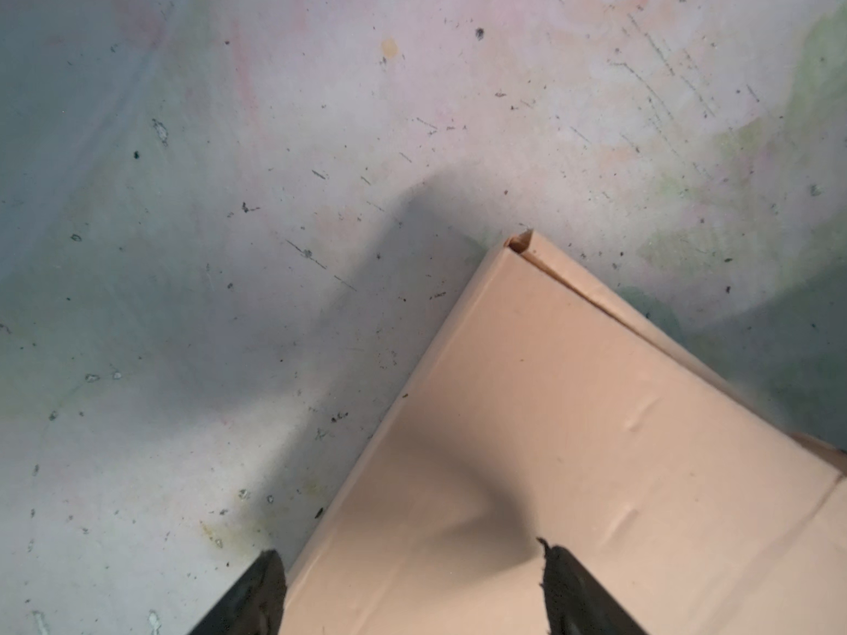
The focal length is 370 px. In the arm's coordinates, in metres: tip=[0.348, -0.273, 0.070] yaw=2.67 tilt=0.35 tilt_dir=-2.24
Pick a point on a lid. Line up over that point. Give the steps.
Lid: at (582, 449)
Going straight down, the gripper lands at: (411, 532)
Error right in the picture ~ 0.047 m
Error up in the picture ~ 0.023 m
Picture right, in the arm's axes = (cos(yaw), sin(yaw)) = (cos(2.67), sin(2.67)) = (-0.891, 0.454)
Picture up, in the arm's axes = (-sin(yaw), cos(yaw)) = (-0.454, -0.891)
Move = error right * picture right + error up * picture up = 0.047 * (-0.891, 0.454) + 0.023 * (-0.454, -0.891) = (-0.052, 0.001) m
Goal = tip + move = (0.348, -0.273) + (-0.052, 0.001) = (0.296, -0.272) m
Length of the move = sqrt((-0.052)**2 + 0.001**2) = 0.052 m
Lined up before the move (within 0.02 m)? 0.052 >= 0.02, so no
